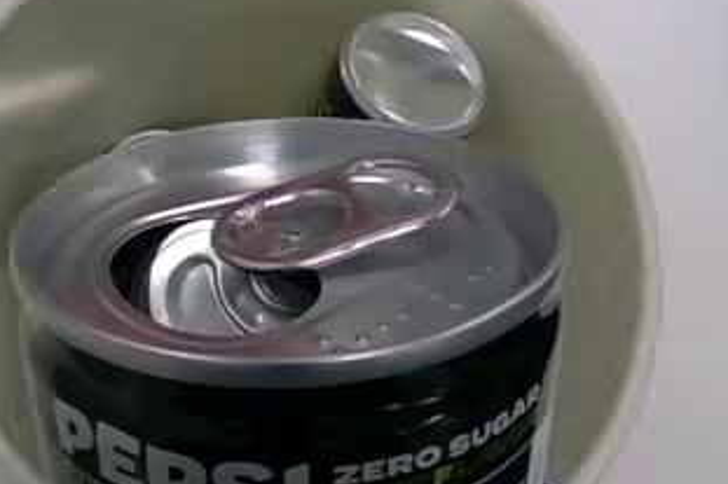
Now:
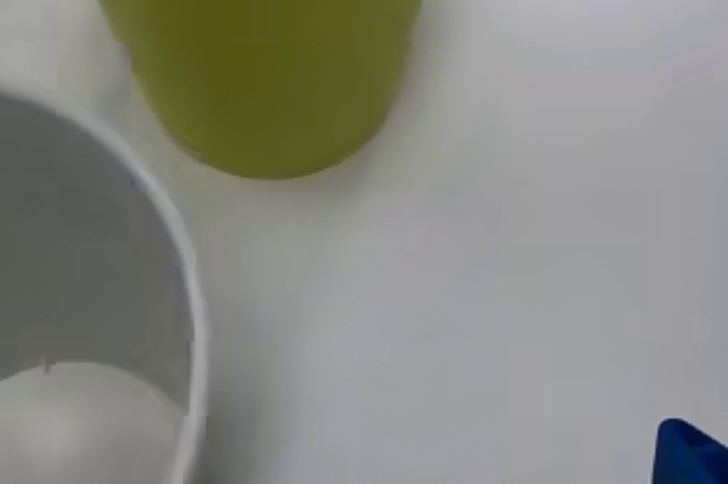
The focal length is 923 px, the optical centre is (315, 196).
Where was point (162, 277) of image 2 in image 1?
out of view
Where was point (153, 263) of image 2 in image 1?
out of view
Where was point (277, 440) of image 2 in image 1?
out of view
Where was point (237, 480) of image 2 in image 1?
out of view
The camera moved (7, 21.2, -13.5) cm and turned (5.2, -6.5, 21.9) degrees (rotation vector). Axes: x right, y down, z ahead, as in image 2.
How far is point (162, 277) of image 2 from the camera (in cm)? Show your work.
Match in image 1: out of view, so can't triangulate
Estimated depth ~ 32.7 cm
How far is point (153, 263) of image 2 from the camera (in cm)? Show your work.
Match in image 1: out of view, so can't triangulate
Estimated depth ~ 33.0 cm
